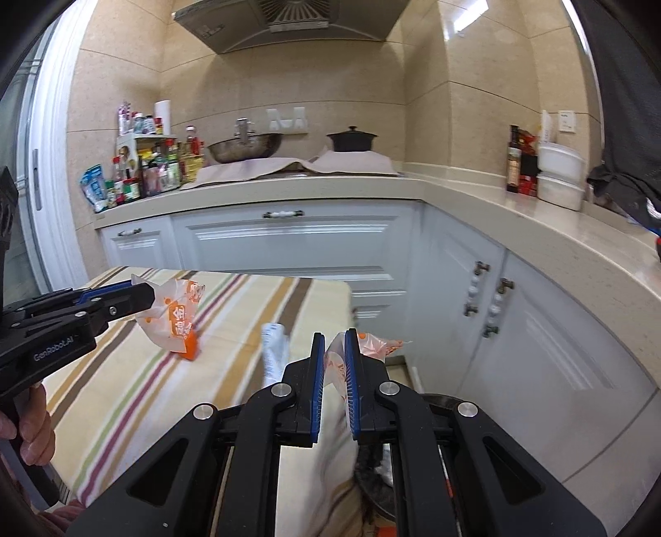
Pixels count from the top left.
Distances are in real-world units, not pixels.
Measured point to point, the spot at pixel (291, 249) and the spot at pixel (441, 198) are 45.3cm apart.
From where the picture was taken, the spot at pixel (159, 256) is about 73.7cm away.
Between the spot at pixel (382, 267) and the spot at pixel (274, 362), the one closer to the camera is the spot at pixel (274, 362).
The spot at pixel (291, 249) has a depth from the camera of 76.1cm.
